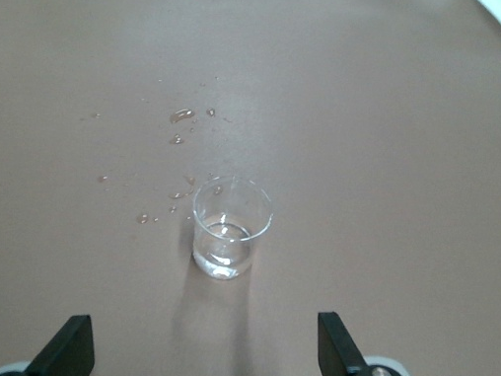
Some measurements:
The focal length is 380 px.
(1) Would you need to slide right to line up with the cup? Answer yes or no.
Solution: yes
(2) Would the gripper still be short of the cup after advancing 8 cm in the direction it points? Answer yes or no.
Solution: yes
